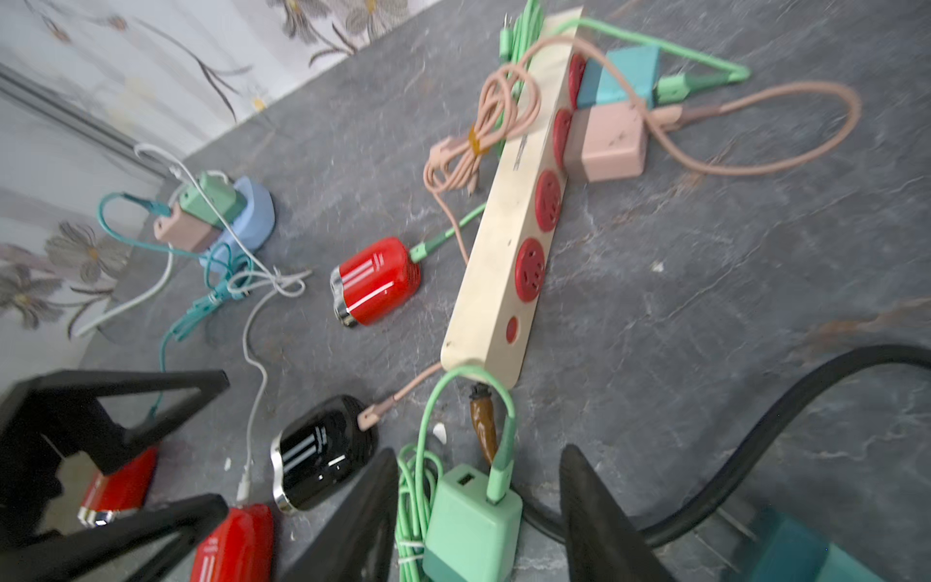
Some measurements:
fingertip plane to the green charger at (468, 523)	1.1 inches
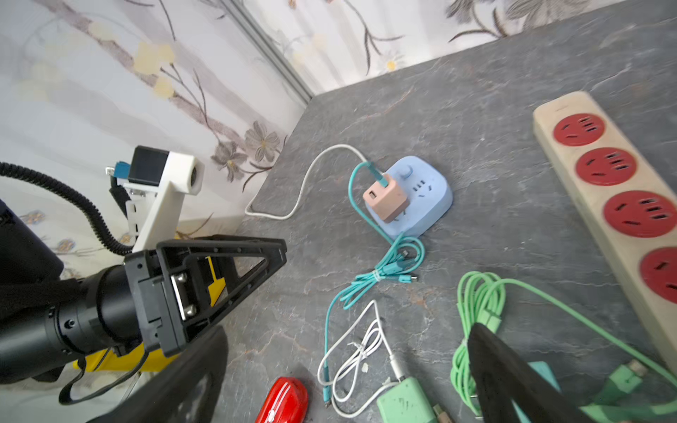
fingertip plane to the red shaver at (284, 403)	3.4 inches
